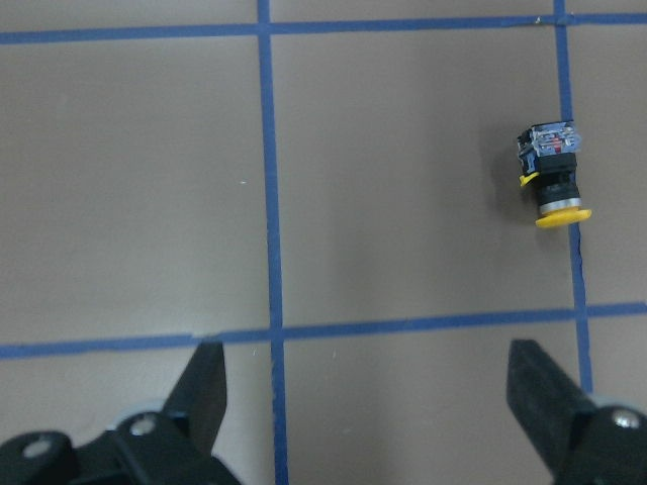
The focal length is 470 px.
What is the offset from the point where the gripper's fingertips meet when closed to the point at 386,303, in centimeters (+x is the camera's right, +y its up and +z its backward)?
(3.1, -1.0, -20.8)

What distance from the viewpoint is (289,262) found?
0.366 meters

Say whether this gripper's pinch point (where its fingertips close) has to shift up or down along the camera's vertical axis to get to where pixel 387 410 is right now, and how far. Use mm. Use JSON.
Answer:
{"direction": "down", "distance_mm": 92}

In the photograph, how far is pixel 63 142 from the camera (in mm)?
362

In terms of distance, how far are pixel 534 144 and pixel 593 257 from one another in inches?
4.20

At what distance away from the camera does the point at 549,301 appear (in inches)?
14.76

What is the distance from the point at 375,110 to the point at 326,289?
0.482ft

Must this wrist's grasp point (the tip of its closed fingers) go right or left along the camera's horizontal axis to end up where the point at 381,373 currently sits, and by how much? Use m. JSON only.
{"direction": "right", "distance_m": 0.027}

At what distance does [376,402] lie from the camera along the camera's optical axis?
363 millimetres

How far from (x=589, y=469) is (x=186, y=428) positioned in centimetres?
8.3

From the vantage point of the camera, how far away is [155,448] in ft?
0.301

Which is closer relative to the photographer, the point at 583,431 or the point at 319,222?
the point at 583,431

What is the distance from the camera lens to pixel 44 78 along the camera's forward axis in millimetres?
363

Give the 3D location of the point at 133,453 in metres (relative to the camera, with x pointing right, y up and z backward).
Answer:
(-0.038, -0.041, -0.091)

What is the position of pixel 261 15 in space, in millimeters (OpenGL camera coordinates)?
(-56, 179, -375)

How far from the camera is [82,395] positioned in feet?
1.153

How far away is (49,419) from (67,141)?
209 millimetres

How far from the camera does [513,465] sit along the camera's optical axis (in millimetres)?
365

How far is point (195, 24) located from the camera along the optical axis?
1.219 feet

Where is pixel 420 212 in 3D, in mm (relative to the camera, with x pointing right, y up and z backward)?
(70, 22, -373)

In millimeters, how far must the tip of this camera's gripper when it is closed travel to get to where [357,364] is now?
212

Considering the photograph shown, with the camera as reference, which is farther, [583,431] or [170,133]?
[170,133]

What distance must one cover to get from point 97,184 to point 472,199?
0.292m

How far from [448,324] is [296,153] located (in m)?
0.179

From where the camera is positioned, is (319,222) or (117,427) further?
(319,222)
